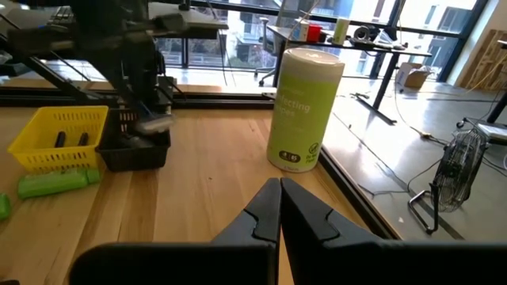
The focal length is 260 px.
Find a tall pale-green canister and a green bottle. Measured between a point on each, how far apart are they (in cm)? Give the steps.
Tall pale-green canister: pixel (312, 67), depth: about 39.8 cm
Green bottle: pixel (50, 183), depth: about 36.6 cm
Offset across the image: about 42.3 cm
Depth offset = 39.8 - 36.6 = 3.2 cm
Total distance = sqrt(offset across the image^2 + depth offset^2) = sqrt(42.3^2 + 3.2^2) = 42.4 cm
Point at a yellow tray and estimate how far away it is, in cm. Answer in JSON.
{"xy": [74, 119], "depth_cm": 49.6}
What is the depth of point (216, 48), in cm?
351.6
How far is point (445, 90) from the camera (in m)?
4.453
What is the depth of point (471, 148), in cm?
151.3
